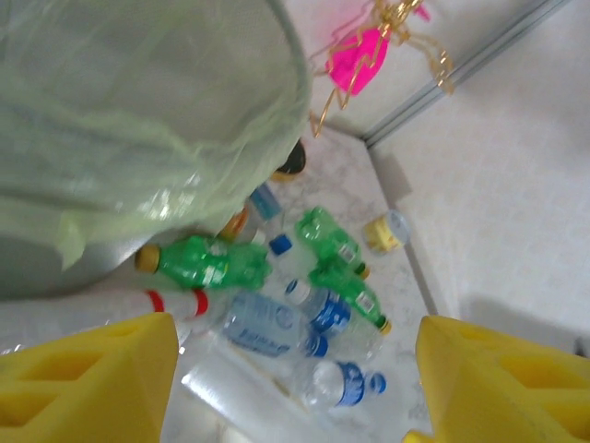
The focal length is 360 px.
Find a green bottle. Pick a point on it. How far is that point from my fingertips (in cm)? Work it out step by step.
Where the fingertips would meet: at (297, 332), depth ≈ 9.5 cm
Green bottle: at (197, 262), depth ≈ 39.6 cm
Ahead = object depth - fingertip depth = 39.6 - 9.5 = 30.1 cm
Right of the fingertips ≈ -10.6 cm
Down from the fingertips ≈ 1.7 cm
Straight-line distance = √(ahead² + right² + down²) = √(30.1² + (-10.6)² + 1.7²) = 32.0 cm
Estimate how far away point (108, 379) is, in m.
0.063
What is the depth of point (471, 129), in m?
0.791
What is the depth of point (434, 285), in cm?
82.6
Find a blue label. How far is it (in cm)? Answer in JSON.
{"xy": [353, 377], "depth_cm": 46.1}
